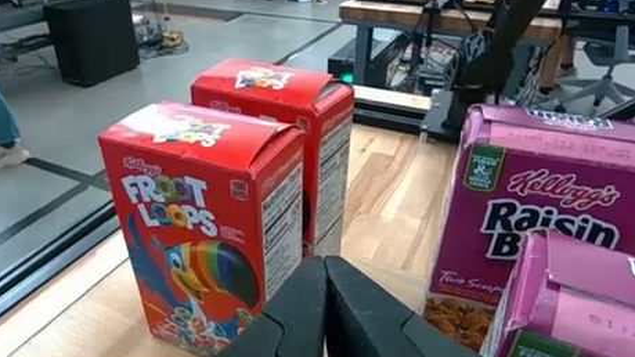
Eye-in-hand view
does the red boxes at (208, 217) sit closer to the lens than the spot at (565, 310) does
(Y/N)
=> N
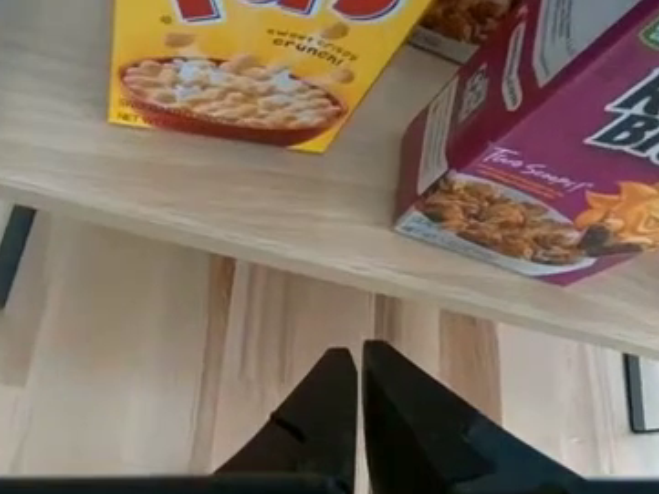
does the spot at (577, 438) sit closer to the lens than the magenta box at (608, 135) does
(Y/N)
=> N
